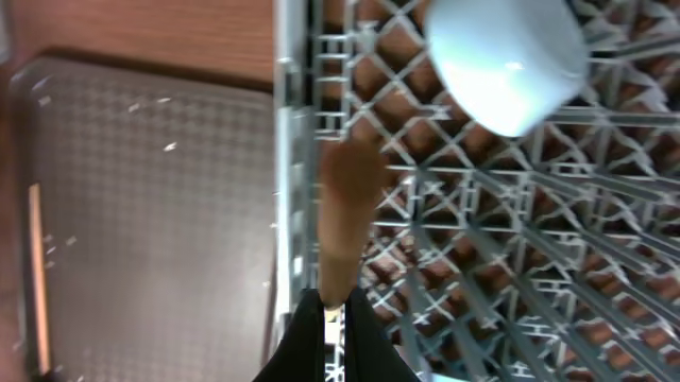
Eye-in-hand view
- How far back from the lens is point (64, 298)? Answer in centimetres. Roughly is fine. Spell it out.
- forty centimetres
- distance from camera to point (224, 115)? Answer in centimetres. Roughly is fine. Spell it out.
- thirty-four centimetres
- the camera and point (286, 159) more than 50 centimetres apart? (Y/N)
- N
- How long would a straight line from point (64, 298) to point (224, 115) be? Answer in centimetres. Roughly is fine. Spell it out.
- thirty centimetres
